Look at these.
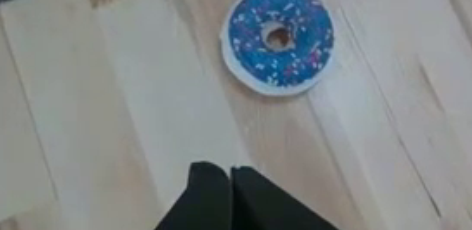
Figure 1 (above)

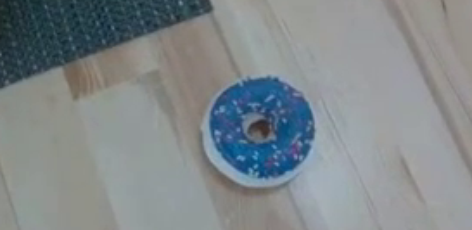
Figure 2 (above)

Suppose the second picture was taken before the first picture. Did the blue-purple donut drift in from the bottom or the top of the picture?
the bottom
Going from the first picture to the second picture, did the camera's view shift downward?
no
